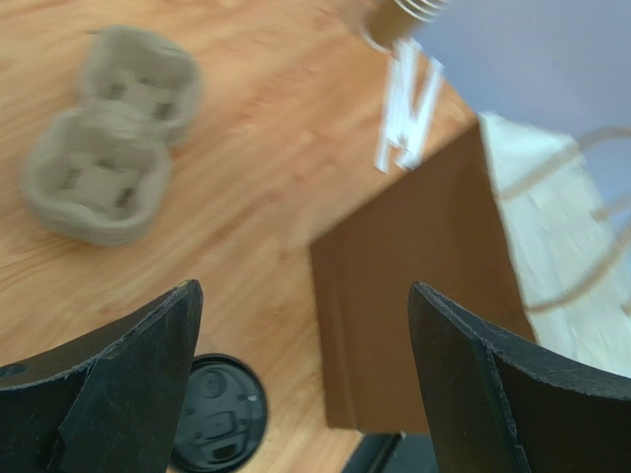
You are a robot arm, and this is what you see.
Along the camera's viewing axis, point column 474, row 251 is 291 mm out.
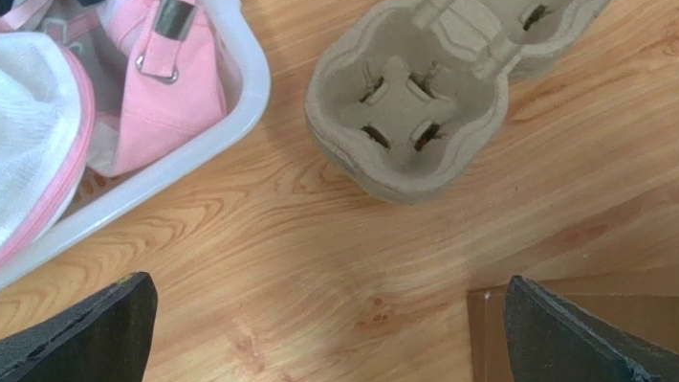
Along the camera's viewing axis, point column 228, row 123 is 325 mm out.
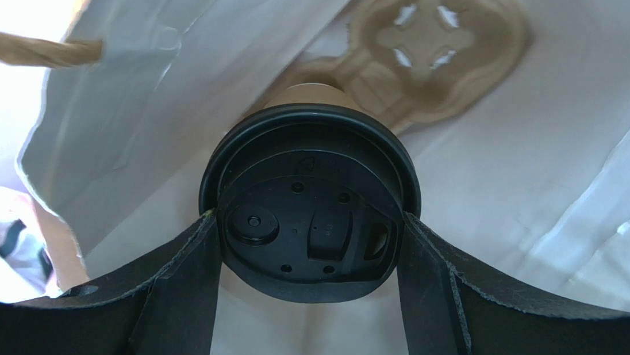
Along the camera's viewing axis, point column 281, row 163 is 125 mm out.
